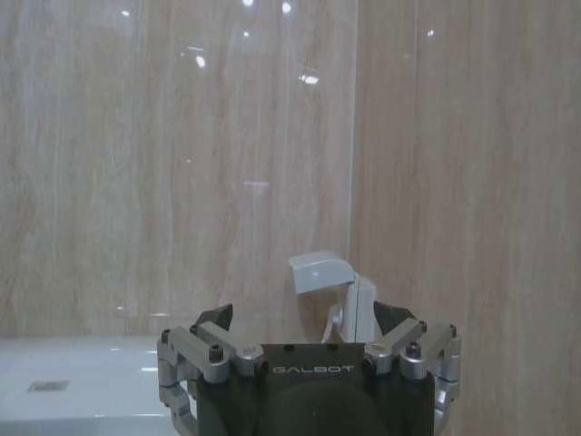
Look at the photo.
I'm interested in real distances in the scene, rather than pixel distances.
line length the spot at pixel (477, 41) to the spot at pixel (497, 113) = 0.073 metres
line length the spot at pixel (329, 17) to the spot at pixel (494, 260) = 0.545 metres
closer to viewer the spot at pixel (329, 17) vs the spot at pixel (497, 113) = the spot at pixel (497, 113)
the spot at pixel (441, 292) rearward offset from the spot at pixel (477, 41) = 0.051 metres
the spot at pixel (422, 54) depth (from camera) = 0.423 metres
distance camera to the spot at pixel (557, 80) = 0.235 metres
